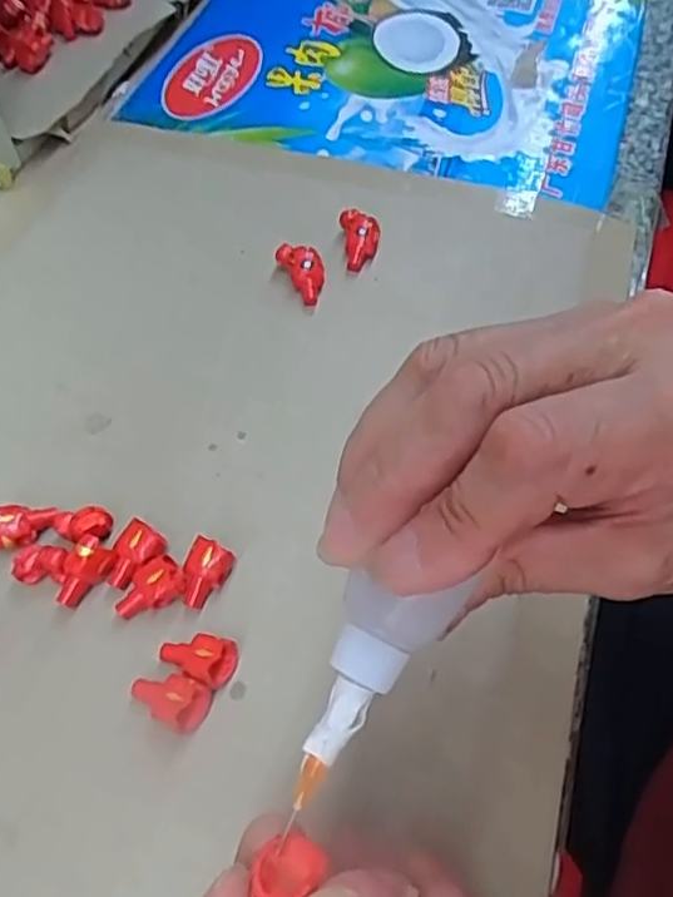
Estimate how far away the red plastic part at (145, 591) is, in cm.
28.1
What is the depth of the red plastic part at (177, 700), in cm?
25.9
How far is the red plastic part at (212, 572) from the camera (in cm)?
28.5
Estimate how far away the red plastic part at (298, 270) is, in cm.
37.5
